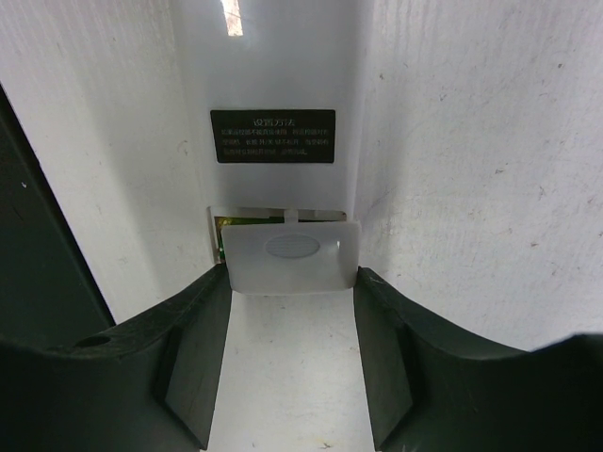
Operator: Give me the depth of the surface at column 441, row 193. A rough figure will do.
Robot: Approximately 14 cm.
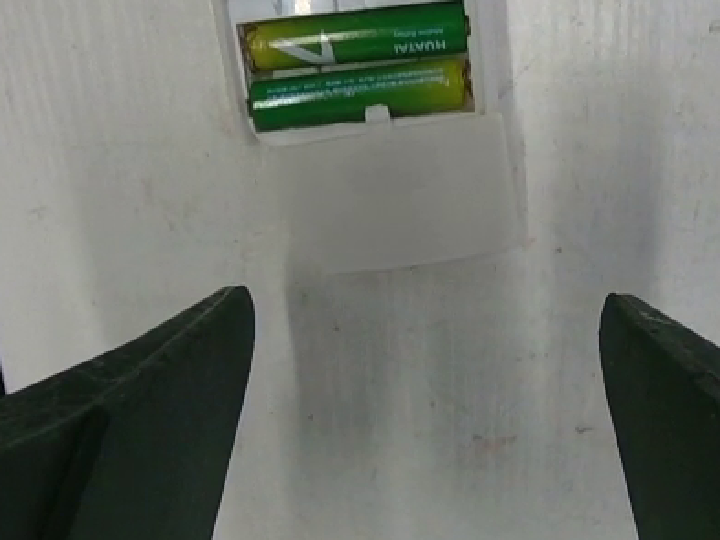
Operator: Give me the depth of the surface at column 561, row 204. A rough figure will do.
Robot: Approximately 16 cm.
